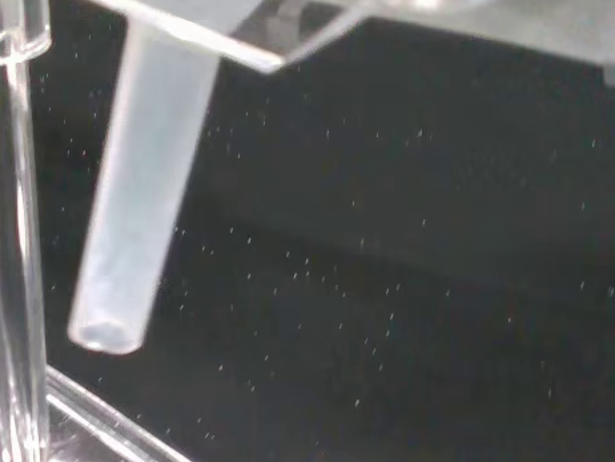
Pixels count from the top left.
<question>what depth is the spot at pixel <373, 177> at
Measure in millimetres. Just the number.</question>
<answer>436</answer>
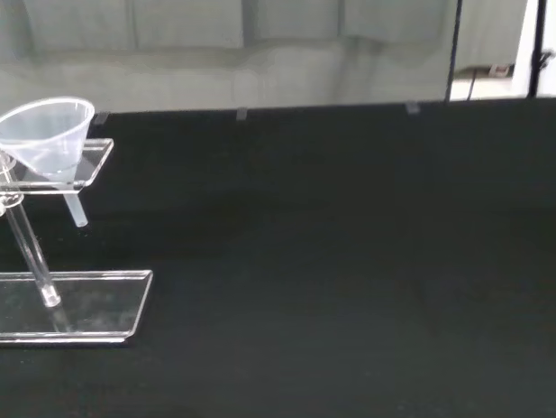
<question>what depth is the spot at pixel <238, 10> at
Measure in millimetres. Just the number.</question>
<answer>1221</answer>
